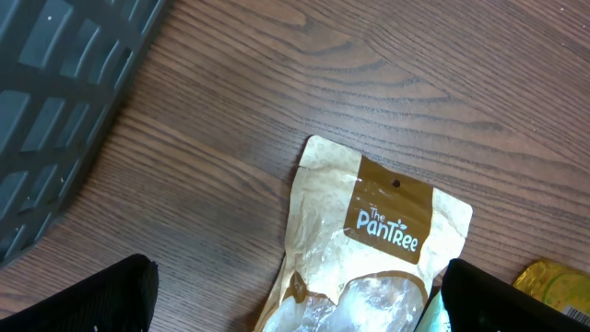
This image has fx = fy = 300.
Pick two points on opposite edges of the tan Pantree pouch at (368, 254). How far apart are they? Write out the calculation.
Physical span ≈ 12.3 cm
Edge pixels: (286, 233), (437, 273)
Span in pixels = √((437 - 286)² + (273 - 233)²) = 156 px
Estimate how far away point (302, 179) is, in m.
0.221
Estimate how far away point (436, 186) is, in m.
0.250
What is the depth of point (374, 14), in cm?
23.3
